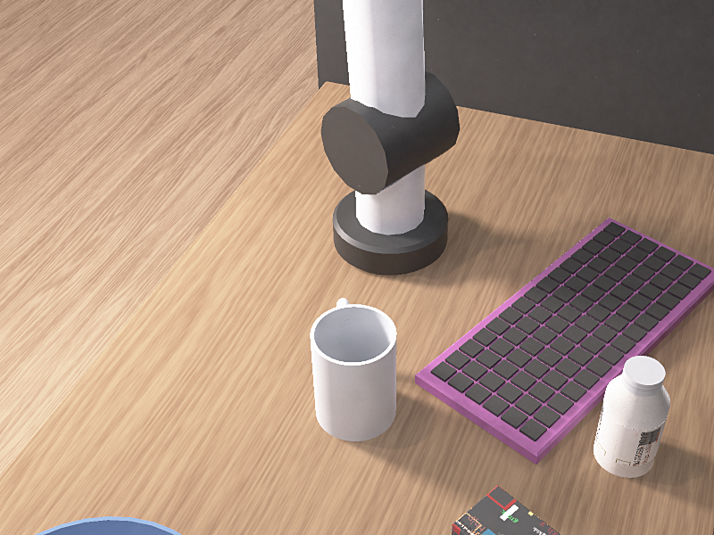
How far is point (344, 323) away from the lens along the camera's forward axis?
0.811m

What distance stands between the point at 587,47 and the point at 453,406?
479 mm

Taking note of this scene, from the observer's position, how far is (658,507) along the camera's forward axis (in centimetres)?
75.5

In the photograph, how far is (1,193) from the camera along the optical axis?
2.297m

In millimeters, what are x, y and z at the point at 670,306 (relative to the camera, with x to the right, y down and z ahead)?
(289, 36, 900)

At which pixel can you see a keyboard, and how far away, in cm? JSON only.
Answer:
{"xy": [567, 337], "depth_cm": 87.4}

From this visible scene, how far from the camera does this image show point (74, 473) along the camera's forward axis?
2.597 feet

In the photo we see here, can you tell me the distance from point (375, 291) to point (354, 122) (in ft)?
0.564

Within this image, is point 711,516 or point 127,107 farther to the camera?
point 127,107

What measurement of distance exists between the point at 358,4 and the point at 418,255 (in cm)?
25.6

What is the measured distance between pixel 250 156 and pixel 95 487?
5.477 feet

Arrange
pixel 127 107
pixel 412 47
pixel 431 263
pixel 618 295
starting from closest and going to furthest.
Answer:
pixel 412 47
pixel 618 295
pixel 431 263
pixel 127 107

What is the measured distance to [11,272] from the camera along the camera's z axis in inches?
81.88

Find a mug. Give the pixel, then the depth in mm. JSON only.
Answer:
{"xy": [357, 386], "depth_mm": 766}

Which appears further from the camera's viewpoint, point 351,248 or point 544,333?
point 351,248

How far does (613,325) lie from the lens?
2.894ft

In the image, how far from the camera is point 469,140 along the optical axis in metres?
1.144

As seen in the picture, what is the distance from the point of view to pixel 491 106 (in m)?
1.183

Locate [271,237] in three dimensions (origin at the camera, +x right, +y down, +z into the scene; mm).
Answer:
(-89, -31, 1015)
